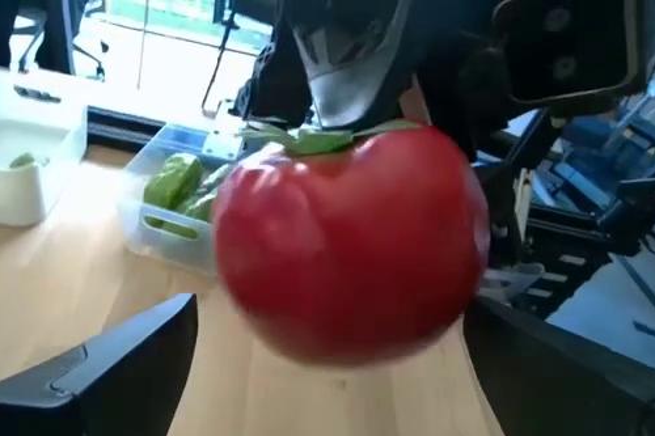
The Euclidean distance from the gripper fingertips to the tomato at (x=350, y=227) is 3.0 centimetres.
